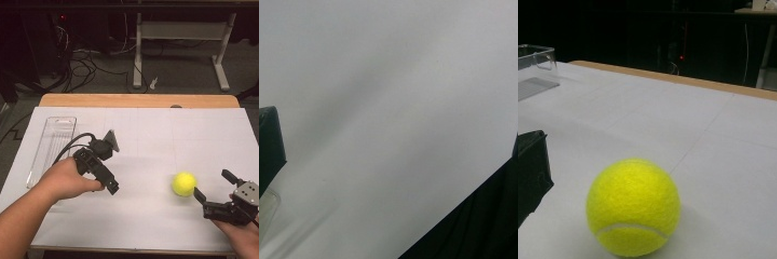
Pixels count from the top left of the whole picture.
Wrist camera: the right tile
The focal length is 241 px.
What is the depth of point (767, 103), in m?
0.390
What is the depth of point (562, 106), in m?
0.402
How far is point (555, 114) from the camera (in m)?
0.378
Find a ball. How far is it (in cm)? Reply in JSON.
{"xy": [634, 205], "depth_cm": 14.2}
